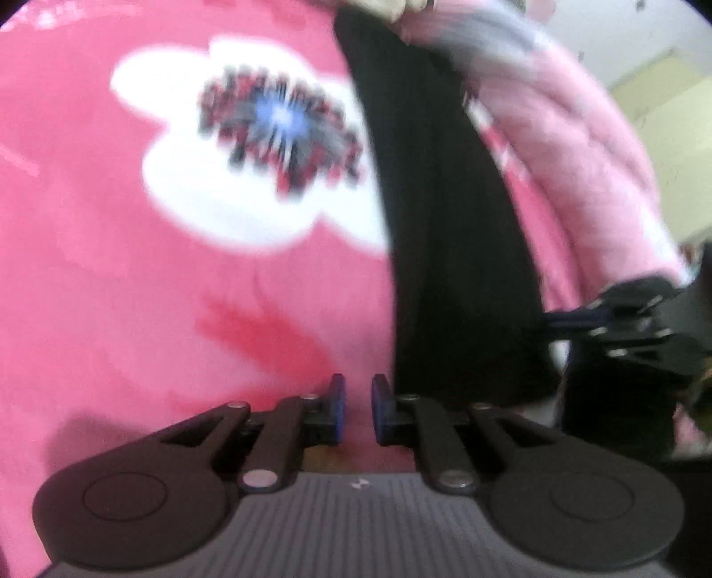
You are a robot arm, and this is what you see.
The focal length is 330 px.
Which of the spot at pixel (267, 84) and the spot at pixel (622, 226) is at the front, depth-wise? the spot at pixel (267, 84)
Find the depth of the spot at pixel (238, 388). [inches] about 5.6 inches
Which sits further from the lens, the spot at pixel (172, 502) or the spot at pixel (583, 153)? the spot at pixel (583, 153)
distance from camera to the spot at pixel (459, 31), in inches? about 15.8 inches
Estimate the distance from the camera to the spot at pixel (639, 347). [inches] about 8.2 inches
